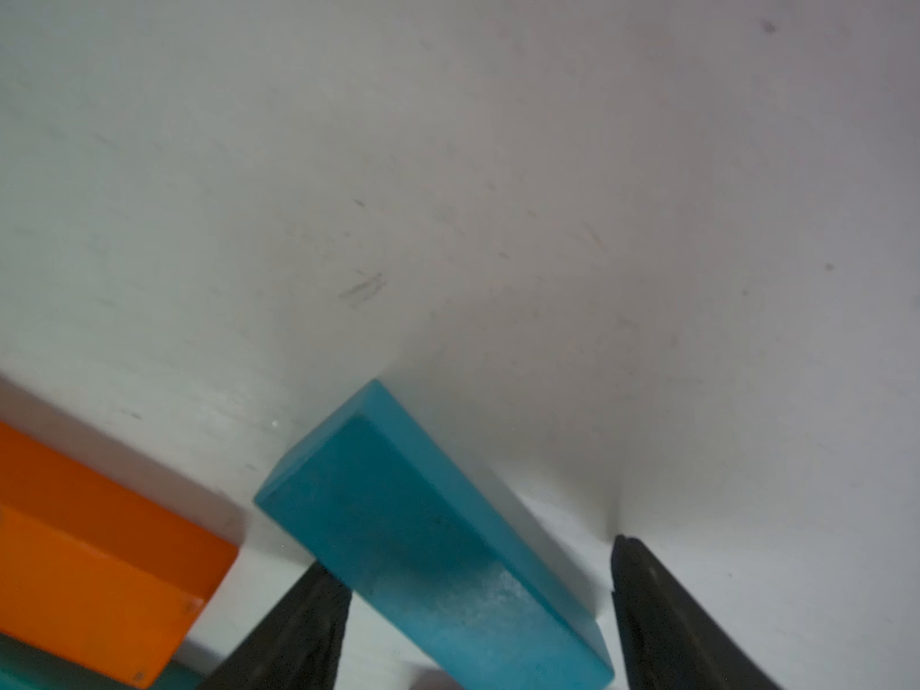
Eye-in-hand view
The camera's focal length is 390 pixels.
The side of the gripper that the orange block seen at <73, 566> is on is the left.
